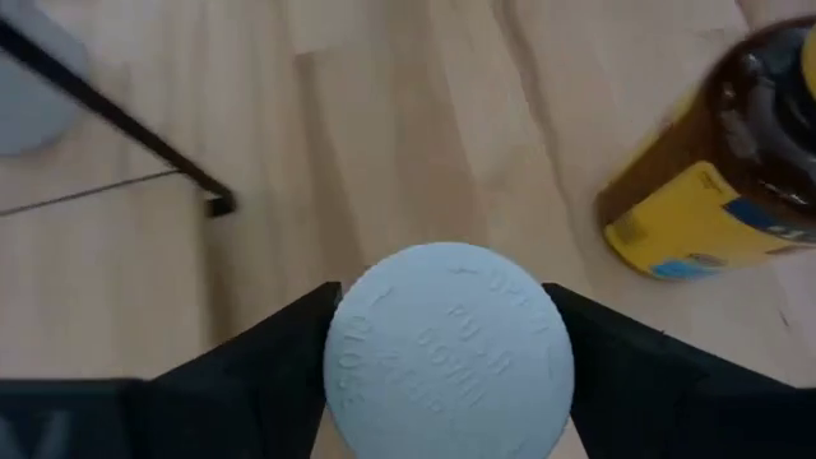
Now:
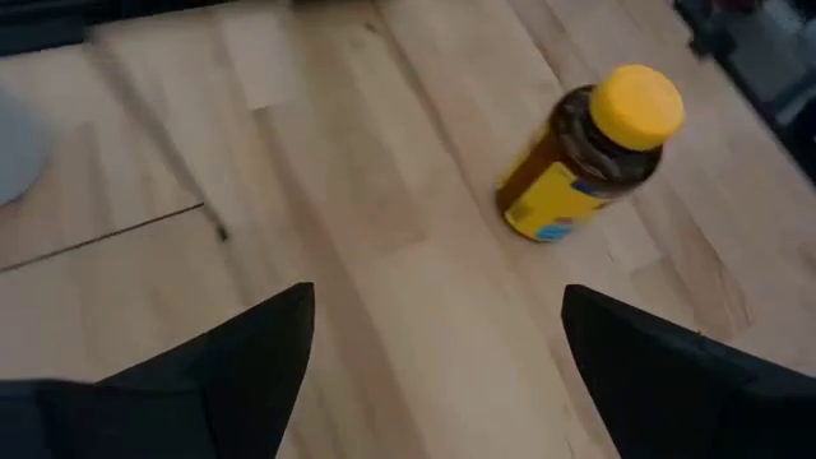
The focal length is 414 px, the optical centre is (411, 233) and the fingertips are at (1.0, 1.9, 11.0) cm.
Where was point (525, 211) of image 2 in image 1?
[640, 231]
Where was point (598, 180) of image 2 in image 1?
[787, 205]
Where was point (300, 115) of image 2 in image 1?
[352, 63]
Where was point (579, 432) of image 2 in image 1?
out of view
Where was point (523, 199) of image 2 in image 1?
[637, 213]
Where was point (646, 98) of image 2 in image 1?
out of view
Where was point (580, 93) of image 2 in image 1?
[788, 32]
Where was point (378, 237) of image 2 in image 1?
[416, 233]
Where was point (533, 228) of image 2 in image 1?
[650, 260]
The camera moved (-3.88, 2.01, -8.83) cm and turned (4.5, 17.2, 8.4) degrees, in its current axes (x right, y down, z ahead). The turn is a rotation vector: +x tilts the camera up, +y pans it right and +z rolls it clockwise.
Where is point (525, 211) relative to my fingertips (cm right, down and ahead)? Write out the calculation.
Same point in image 1: (640, 231)
Lens distortion: small
With the camera's turn undone = (640, 231) rotated by (-4.5, -17.2, -8.4) degrees = (497, 241)
Parallax in y = 241 - 211 = 30 px
Pixels from centre = 241 - 233 = 8 px
Depth = (focal length * move down - pixels from centre * move ahead) / parallax = (414 * 2.01 - 8 * (-8.83)) / 30 = (832.14 - (-70.64)) / 30 = 902.78 / 30 = 30.1 cm
Right of the camera ~ 8.4 cm
Down from the camera ~ -1.7 cm
Offset = (right, down, depth) - fingertips = (8.4, -1.7, 30.1) - (1.0, 1.9, 11.0) = (7.4, -3.6, 19.1) cm
Between the fingers? no
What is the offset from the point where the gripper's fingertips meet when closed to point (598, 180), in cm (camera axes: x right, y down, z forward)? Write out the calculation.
Same point in image 1: (787, 205)
Lens distortion: small
With the camera's turn undone = (787, 205) rotated by (-4.5, -17.2, -8.4) degrees = (599, 203)
Parallax in y = 203 - 180 = 23 px
Pixels from centre = 203 - 233 = -30 px
Depth = (focal length * move down - pixels from centre * move ahead) / parallax = (414 * 2.01 - (-30) * (-8.83)) / 23 = (832.14 - 264.9) / 23 = 567.24 / 23 = 24.7 cm
Right of the camera = (x - centre x) * depth / focal length = (598 - 411) * 24.7 / 414 = 11.2 cm
Down from the camera = (y - centre y) * depth / focal length = (180 - 233) * 24.7 / 414 = -3.2 cm
Offset = (right, down, depth) - fingertips = (11.2, -3.2, 24.7) - (1.0, 1.9, 11.0) = (10.2, -5.1, 13.7) cm
Between the fingers? no
